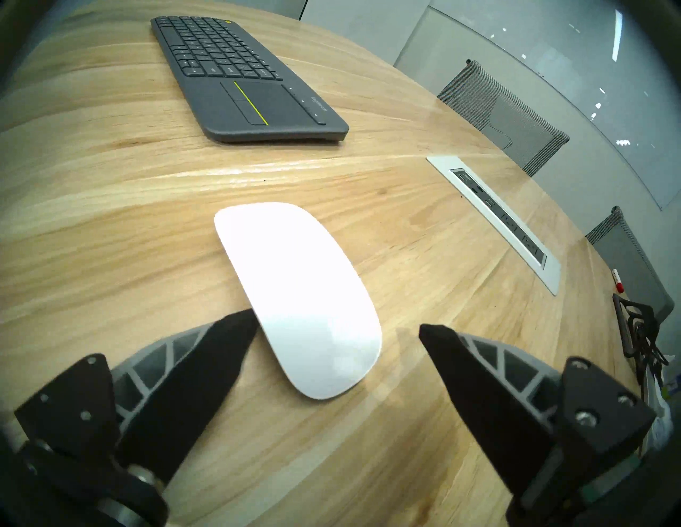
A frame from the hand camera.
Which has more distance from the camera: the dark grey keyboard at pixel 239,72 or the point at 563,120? The point at 563,120
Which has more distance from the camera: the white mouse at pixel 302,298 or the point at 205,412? The white mouse at pixel 302,298
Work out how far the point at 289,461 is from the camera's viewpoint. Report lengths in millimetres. 88mm
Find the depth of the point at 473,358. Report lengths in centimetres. 7.5cm
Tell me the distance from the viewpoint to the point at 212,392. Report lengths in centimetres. 7.9cm
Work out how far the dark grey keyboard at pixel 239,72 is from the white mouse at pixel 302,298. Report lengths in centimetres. 25.1cm
